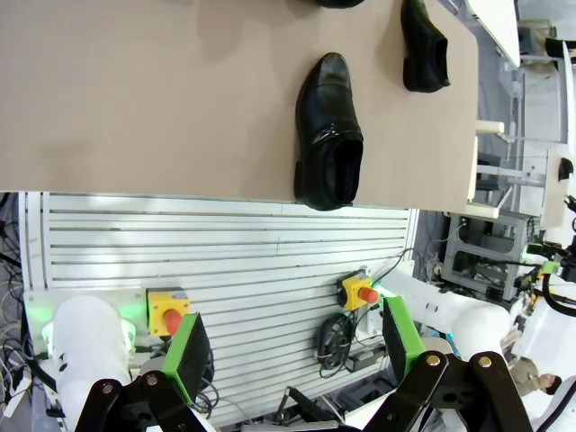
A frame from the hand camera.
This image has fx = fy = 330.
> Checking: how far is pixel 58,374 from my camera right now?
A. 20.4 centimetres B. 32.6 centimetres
B.
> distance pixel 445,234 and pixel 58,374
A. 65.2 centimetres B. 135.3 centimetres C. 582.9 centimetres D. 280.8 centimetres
D.
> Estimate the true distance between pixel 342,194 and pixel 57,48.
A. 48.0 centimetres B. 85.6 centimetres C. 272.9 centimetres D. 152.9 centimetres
A.
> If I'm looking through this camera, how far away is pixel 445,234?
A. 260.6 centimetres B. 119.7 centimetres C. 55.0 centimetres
A.
